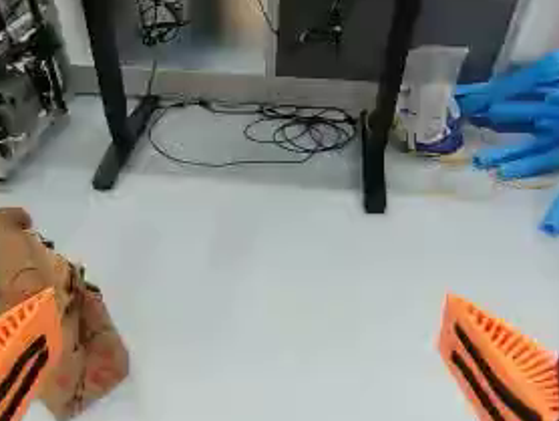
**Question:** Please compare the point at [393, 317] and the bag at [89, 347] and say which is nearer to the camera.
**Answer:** bag at [89, 347]

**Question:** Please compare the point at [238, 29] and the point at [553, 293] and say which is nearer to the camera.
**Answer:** point at [553, 293]

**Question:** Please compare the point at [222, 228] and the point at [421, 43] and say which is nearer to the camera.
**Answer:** point at [222, 228]

